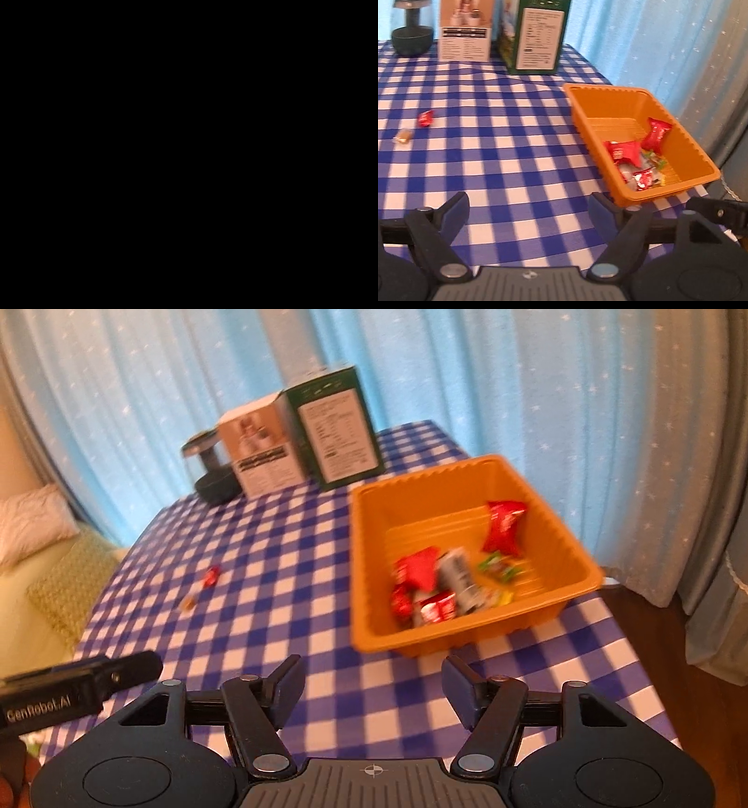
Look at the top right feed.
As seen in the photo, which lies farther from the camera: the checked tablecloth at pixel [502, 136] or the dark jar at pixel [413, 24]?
dark jar
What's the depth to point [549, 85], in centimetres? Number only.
58.3
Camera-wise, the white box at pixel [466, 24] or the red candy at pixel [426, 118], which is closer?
red candy
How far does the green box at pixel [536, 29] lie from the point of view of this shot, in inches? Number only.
20.7
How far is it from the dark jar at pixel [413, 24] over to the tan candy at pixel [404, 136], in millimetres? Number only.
381
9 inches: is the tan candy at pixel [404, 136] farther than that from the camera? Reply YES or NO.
YES
